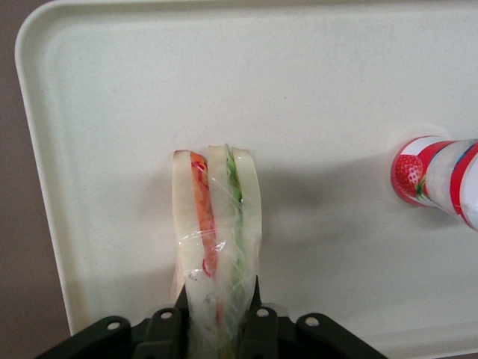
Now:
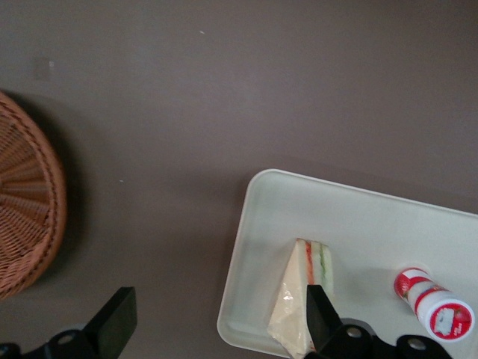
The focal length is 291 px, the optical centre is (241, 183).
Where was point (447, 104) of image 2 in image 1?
out of view
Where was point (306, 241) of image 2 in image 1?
[193, 152]
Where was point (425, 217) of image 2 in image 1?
[410, 28]
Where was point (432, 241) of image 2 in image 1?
[435, 74]
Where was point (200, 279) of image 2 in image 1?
[18, 297]
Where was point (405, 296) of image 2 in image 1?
[422, 191]
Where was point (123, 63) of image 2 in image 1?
out of view
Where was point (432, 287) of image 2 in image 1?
[474, 143]
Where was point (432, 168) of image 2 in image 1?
out of view
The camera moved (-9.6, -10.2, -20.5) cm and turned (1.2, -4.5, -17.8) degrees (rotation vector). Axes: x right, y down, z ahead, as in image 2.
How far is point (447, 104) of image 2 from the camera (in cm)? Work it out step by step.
Match in image 1: out of view, so can't triangulate
Estimated depth: about 36.5 cm
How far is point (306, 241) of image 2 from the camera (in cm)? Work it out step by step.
Match in image 1: (193, 152)
Lens distortion: small
Without the rotation = (193, 152) rotated by (-1.2, 4.5, 17.8) degrees = (227, 149)
Disparity in y = 149 - 241 = -92 px
Pixels from centre = 149 - 183 = -34 px
Depth = (focal length * move down - pixels from centre * move ahead) / disparity = (291 * (-10.2) - (-34) * (-20.5)) / (-92) = (-2968.2 - 697) / (-92) = -3665.2 / (-92) = 39.8 cm
